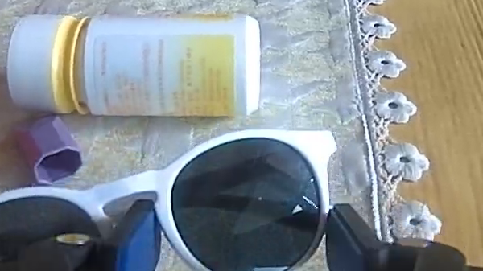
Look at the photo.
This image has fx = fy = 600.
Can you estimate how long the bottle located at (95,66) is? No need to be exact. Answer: 11cm
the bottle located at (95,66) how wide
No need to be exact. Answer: 4cm
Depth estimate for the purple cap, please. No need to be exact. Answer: 23cm
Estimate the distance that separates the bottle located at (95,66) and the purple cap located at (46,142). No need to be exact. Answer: 4cm
